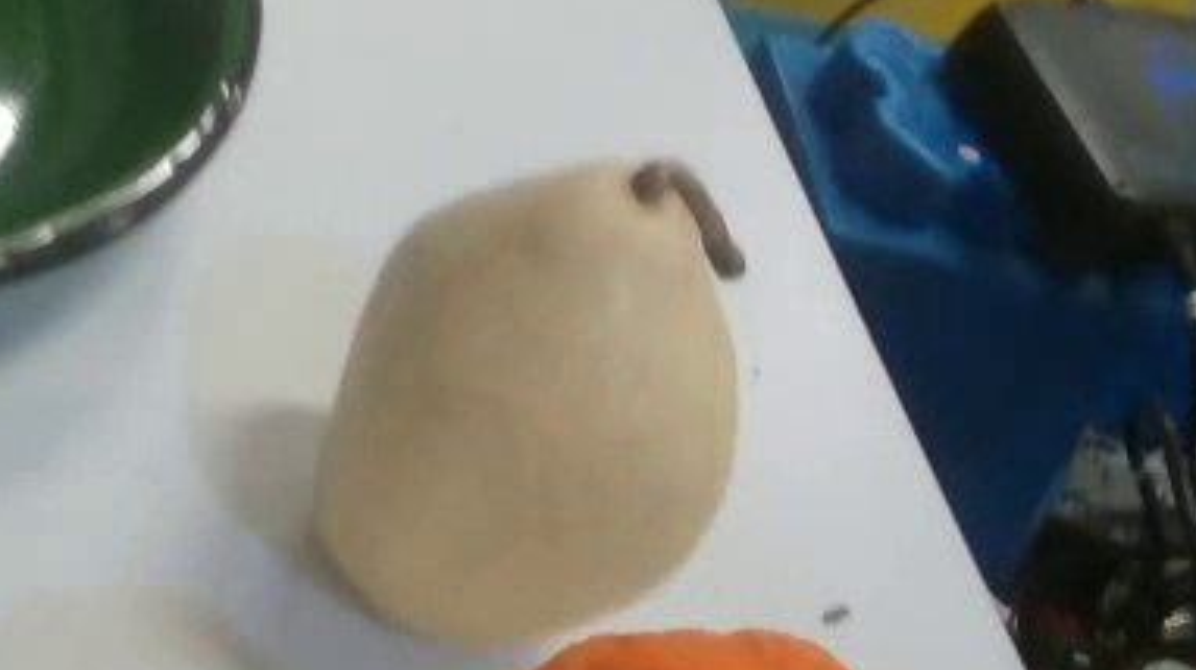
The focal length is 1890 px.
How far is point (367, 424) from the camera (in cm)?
31.1
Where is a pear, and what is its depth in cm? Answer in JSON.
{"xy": [533, 427], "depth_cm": 29.3}
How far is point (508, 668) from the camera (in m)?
0.349
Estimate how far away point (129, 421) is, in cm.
34.6
